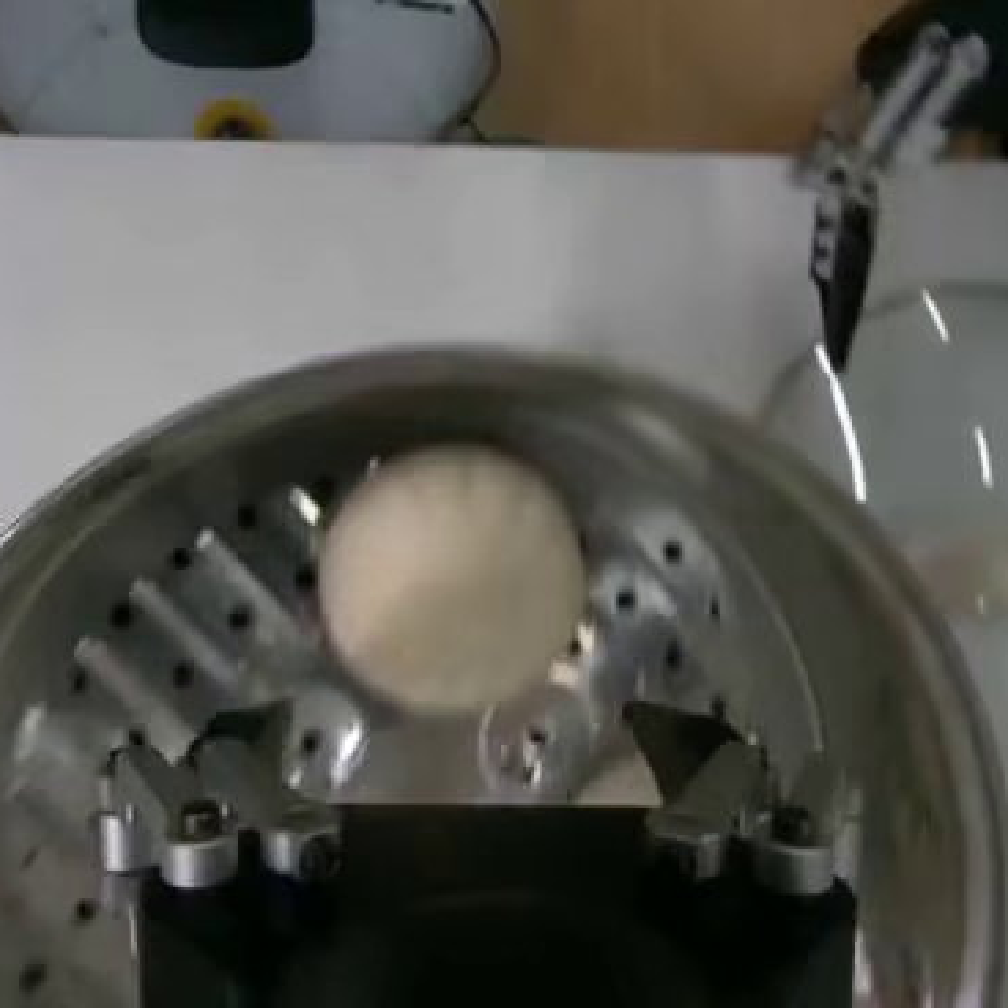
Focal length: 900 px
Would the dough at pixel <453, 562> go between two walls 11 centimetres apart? Yes
